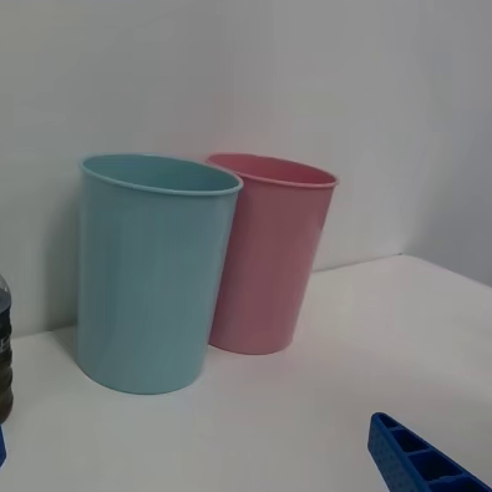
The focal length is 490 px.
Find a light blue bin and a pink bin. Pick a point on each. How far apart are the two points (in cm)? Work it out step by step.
Light blue bin: pixel (152, 254), depth ≈ 44.8 cm
Pink bin: pixel (279, 218), depth ≈ 53.9 cm
Gap in the image plane ≈ 14.1 cm
Depth gap = 53.9 - 44.8 = 9.1 cm
Straight-line distance = sqrt(gap in the image plane^2 + depth gap^2) = sqrt(14.1^2 + 9.1^2) = 16.8 cm
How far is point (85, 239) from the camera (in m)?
0.48
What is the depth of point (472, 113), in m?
1.00
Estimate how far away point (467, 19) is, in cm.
84.7
